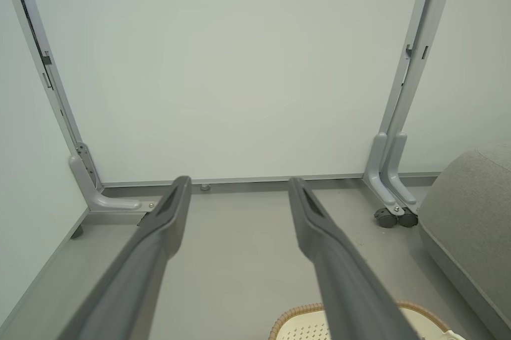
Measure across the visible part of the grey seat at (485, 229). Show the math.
Actual size ≈ 36.0 cm
Edges: (485, 147), (485, 324)
Size in pixels = 324 - 147 = 177 px
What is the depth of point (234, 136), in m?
0.77
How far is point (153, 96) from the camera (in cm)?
69.6
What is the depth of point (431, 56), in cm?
66.9
